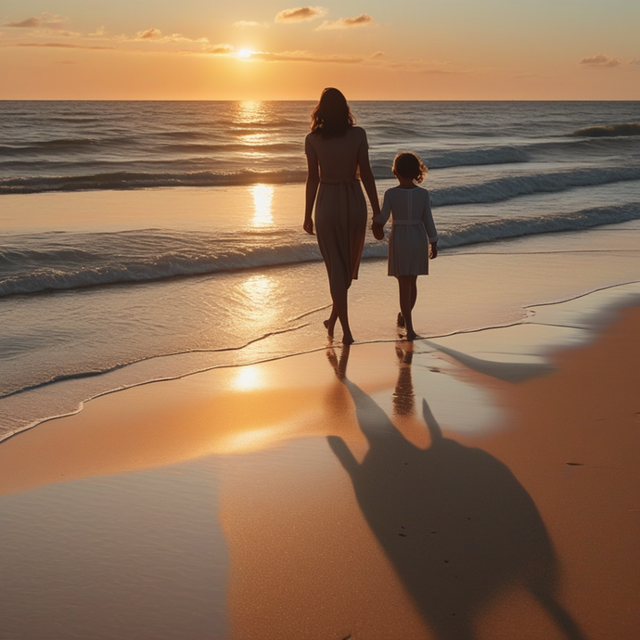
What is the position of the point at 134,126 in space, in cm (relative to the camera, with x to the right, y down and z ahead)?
(-942, -979, 3872)

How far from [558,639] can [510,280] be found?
6.59 m

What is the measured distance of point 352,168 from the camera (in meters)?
5.68

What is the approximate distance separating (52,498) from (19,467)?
44cm

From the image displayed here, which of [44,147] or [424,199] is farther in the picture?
[44,147]

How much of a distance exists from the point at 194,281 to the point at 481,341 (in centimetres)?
368

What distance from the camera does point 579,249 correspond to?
427 inches

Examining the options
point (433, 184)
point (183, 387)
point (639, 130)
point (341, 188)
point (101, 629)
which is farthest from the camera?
point (639, 130)

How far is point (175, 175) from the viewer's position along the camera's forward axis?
2020 centimetres

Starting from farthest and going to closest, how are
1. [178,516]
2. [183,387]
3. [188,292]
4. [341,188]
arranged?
[188,292] → [341,188] → [183,387] → [178,516]

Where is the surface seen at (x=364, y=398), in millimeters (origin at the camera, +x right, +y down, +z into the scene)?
(266, 472, 4609)

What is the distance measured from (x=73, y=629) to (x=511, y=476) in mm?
1950

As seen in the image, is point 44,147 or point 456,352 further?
point 44,147

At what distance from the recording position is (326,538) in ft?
9.52

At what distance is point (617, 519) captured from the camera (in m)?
2.98

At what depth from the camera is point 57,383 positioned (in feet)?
16.2

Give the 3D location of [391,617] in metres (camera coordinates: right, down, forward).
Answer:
(0.23, 0.94, 2.42)

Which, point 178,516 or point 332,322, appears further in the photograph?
point 332,322

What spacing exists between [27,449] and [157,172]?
1848 cm

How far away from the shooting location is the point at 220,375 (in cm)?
509

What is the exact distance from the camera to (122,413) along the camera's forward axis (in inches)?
172

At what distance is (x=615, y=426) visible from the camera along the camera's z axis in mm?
4008

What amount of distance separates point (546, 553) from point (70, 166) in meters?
23.0
